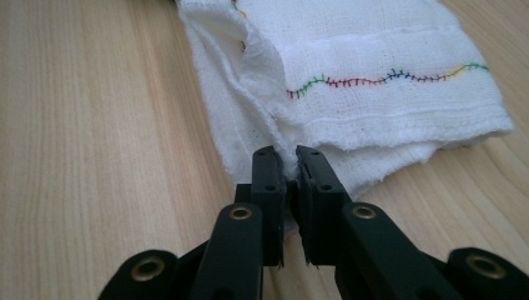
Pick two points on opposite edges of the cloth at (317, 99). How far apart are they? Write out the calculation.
Actual size ~ 12.4 cm
Opposite edges: (205, 99), (500, 99)
Size in pixels = 500 - 205 = 295 px
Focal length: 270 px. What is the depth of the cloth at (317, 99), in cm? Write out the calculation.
Distance = focal length * actual size / size in pixels = 270 * 12.4 / 295 = 11.3 cm
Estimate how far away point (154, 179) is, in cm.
11.5
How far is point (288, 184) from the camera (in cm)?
8.9
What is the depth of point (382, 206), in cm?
11.1
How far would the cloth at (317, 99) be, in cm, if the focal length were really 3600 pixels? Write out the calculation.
Distance = focal length * actual size / size in pixels = 3600 * 12.4 / 295 = 151.3 cm
